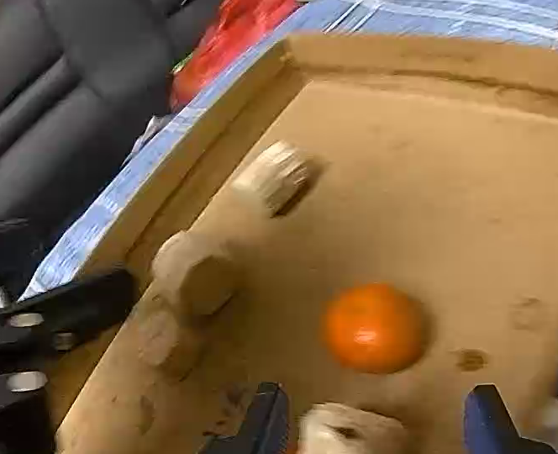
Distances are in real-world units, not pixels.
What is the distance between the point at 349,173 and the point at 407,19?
14.0 cm

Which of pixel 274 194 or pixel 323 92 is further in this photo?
pixel 323 92

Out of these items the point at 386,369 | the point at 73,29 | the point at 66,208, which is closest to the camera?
the point at 386,369

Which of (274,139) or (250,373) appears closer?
(250,373)

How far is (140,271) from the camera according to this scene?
265 millimetres

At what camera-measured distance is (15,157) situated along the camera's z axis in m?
0.990

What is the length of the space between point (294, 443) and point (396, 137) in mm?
160

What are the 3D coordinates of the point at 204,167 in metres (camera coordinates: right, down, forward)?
(-0.042, -0.033, 0.286)

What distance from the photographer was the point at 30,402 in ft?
0.296

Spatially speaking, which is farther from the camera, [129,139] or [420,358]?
[129,139]

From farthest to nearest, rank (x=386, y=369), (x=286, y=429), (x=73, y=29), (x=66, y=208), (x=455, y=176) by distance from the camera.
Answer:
1. (x=66, y=208)
2. (x=73, y=29)
3. (x=455, y=176)
4. (x=386, y=369)
5. (x=286, y=429)

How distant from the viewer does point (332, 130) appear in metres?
0.284

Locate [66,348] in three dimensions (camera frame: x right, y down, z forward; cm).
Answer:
(-5.7, 3.1, 12.6)

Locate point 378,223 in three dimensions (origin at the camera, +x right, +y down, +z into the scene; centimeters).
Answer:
(4.5, -0.2, 23.0)

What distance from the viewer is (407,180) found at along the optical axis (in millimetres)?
239

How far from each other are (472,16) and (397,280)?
0.197 meters

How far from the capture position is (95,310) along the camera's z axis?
142 mm

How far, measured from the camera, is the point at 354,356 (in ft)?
0.570

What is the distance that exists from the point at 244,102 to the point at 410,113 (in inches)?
3.80

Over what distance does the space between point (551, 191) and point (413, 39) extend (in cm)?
10.8

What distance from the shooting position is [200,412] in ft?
0.677

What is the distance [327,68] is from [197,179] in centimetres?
10.4

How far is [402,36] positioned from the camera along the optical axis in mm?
255
